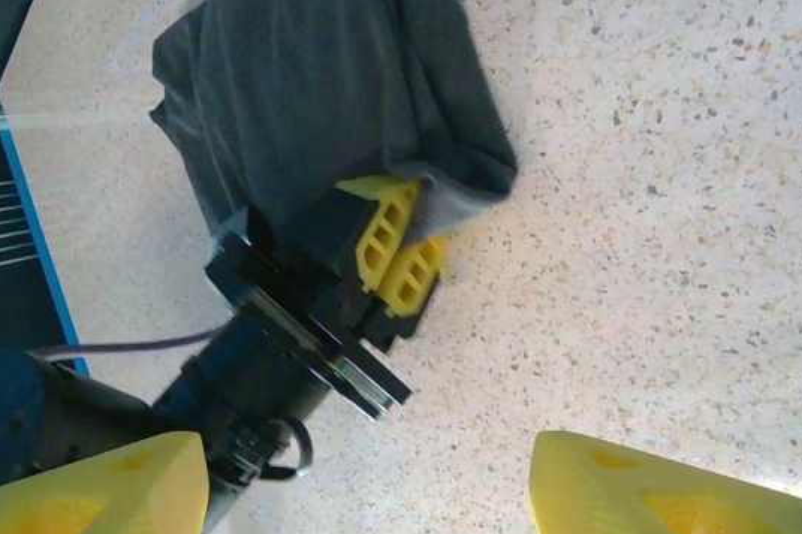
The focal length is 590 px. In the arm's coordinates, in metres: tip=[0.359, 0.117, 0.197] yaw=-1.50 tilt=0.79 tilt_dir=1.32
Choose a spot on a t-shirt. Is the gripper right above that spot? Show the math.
T-shirt: pixel (328, 44)
Where the gripper would land: (700, 249)
Error right in the picture ≈ -0.172 m
Error up in the picture ≈ 0.085 m
Picture right, in the arm's axes = (cos(yaw), sin(yaw)) = (cos(-1.50), sin(-1.50)) = (0.071, -0.997)
Picture up, in the arm's axes = (-sin(yaw), cos(yaw)) = (0.997, 0.071)
Move = error right · picture right + error up · picture up = -0.172 · (0.071, -0.997) + 0.085 · (0.997, 0.071) = (0.073, 0.178) m
Goal = tip + move = (0.359, 0.117) + (0.073, 0.178) = (0.432, 0.295) m
Distance to move = √(0.073² + 0.178²) = 0.192 m
Lined up (within 0.02 m)? 0.192 ≥ 0.02, so no
